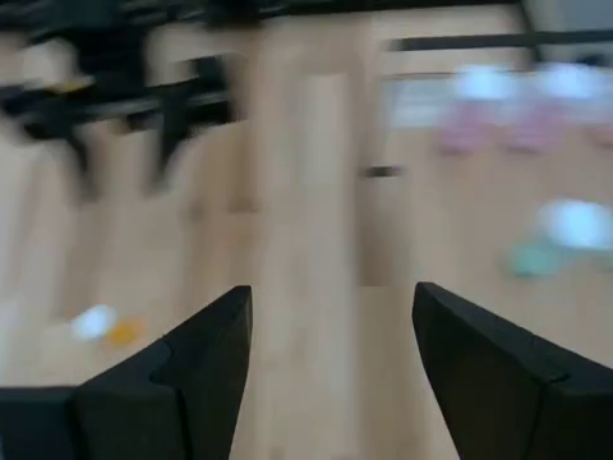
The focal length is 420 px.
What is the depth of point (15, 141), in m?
0.50
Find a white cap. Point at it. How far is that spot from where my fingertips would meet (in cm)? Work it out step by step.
Where the fingertips would meet: pixel (335, 302), depth ≈ 10.9 cm
White cap: pixel (577, 222), depth ≈ 20.5 cm
Forward = object depth - fingertip depth = 20.5 - 10.9 = 9.6 cm
Right of the fingertips ≈ 13.0 cm
Down from the fingertips ≈ -2.3 cm
Straight-line distance = sqrt(forward^2 + right^2 + down^2) = sqrt(9.6^2 + 13.0^2 + (-2.3)^2) = 16.3 cm
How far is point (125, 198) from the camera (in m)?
0.46
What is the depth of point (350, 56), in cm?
52.2
